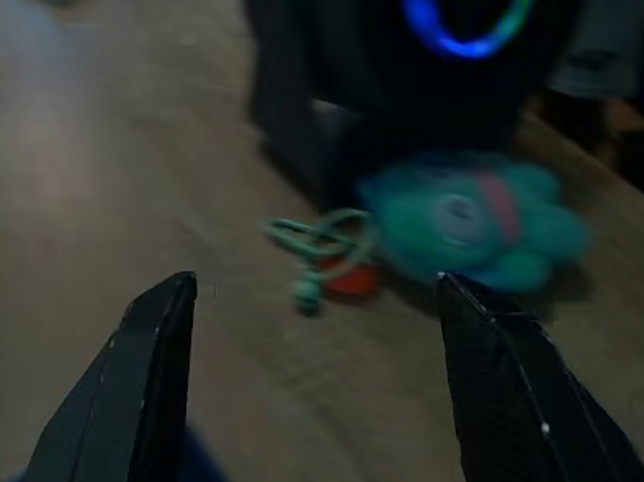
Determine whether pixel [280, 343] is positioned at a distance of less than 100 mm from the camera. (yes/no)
No.

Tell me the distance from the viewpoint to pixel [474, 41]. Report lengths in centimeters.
Approx. 28.7 cm.

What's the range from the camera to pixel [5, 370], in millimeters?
Approx. 246 mm.

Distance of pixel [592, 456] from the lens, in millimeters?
Approx. 74 mm.

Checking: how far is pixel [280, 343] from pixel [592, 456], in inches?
Approx. 7.9 in.

